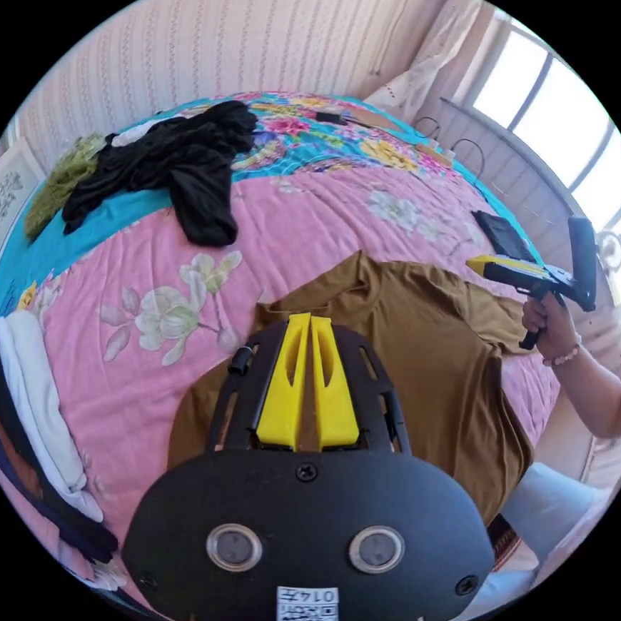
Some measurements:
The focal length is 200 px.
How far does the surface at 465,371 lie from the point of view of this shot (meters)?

Somewhere near 0.255m.

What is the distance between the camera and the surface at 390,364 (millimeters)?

The surface at 390,364 sits about 252mm away.

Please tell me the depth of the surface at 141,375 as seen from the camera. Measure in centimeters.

I'd estimate 18.4cm.

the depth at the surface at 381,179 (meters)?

Close to 0.440m.

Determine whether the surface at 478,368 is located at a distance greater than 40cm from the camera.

No.

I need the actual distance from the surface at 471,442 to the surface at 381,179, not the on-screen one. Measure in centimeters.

The distance is about 59.4cm.

